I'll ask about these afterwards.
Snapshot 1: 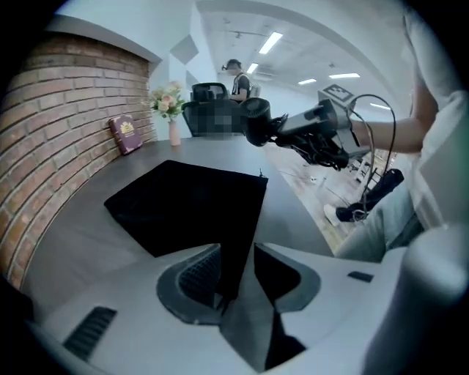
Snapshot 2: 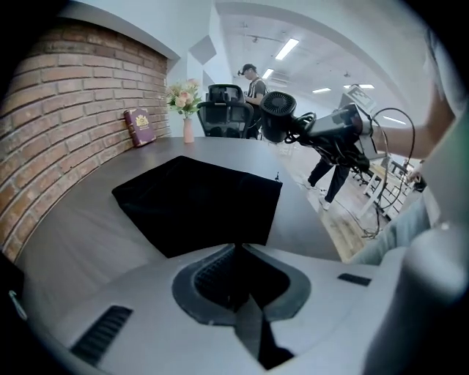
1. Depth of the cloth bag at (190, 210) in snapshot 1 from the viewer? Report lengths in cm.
Around 19.4cm.
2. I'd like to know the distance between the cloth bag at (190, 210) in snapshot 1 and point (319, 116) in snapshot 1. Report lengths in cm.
The distance is about 29.4cm.
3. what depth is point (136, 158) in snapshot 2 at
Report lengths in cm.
It's 35.8cm away.
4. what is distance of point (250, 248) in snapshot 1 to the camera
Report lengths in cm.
It's about 14.6cm away.
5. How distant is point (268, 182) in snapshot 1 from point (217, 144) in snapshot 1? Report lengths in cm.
About 37.3cm apart.
